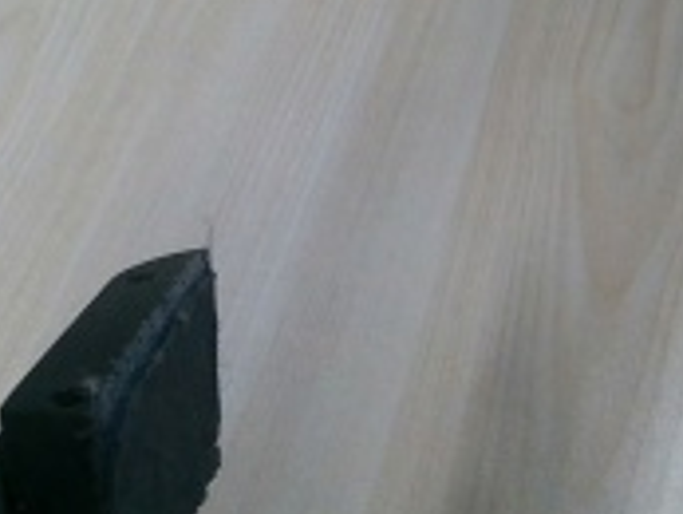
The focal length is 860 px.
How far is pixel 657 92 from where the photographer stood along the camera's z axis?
8.10 inches

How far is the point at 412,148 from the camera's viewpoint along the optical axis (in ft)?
0.67

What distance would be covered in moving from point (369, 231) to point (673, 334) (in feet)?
0.23

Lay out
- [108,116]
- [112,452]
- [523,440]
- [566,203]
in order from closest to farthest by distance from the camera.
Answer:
[112,452], [523,440], [566,203], [108,116]

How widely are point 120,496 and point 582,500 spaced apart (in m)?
0.11

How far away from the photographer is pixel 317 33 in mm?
225

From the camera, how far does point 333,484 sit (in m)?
0.17

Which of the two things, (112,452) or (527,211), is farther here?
(527,211)

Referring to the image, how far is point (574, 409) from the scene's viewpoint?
0.553 ft

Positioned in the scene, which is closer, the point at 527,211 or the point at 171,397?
the point at 171,397

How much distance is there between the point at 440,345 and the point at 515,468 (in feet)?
0.10

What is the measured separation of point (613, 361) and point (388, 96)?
0.279 ft

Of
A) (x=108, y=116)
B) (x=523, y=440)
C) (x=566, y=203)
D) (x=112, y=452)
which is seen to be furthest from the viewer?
(x=108, y=116)

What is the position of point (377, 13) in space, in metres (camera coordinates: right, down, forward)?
(0.010, -0.064, 0.227)

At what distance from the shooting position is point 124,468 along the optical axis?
0.07m

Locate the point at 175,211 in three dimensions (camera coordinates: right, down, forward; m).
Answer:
(-0.038, -0.010, 0.201)

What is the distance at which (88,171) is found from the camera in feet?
0.68

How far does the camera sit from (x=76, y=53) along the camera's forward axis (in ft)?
0.75

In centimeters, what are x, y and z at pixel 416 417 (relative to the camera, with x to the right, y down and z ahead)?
(1.5, 3.2, 17.1)

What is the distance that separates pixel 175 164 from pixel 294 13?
55 millimetres

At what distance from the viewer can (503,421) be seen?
0.553 feet
